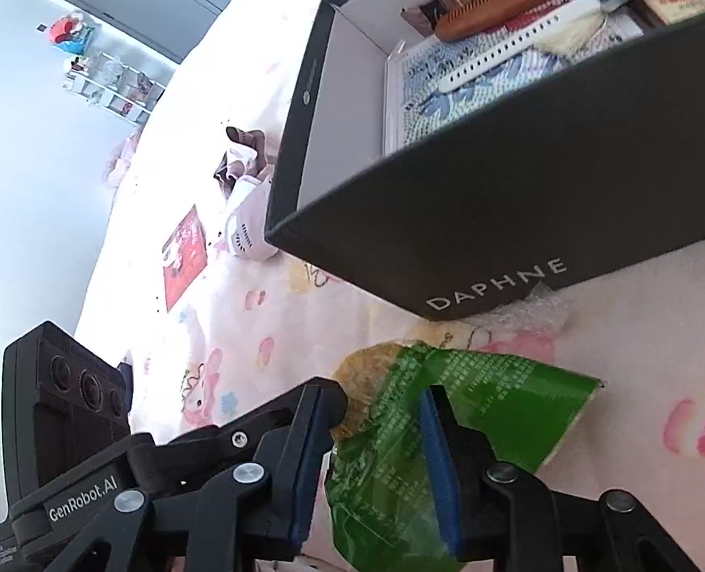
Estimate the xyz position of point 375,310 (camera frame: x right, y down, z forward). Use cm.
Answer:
(1.4, 1.5, 24.9)

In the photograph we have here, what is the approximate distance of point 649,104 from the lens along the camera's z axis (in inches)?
3.25

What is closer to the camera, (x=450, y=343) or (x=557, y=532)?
(x=557, y=532)

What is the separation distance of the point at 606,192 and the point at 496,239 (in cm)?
4.7

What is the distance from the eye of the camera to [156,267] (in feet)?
1.83

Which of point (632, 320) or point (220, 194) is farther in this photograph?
point (220, 194)

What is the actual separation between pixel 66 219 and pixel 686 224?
2.57 metres

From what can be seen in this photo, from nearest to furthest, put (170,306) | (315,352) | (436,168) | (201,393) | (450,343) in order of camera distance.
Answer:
(436,168), (450,343), (315,352), (201,393), (170,306)

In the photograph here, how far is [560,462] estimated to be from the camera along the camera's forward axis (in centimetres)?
15.1

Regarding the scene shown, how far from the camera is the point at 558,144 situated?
103 mm

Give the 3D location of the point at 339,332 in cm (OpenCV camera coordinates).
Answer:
(-0.8, 3.1, 26.5)

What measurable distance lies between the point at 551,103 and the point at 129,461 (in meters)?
0.17

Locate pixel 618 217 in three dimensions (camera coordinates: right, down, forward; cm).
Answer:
(10.0, -2.7, 12.7)

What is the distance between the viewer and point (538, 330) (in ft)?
0.58

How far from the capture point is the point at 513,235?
143 millimetres

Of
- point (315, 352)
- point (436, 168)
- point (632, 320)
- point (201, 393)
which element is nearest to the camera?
point (436, 168)

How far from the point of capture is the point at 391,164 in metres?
0.12

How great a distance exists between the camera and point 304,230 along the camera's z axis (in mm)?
150

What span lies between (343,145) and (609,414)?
20.8 cm

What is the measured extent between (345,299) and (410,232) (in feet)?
0.43

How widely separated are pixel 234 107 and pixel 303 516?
24.60 inches

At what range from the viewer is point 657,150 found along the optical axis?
96 mm

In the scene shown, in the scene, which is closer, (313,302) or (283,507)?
(283,507)
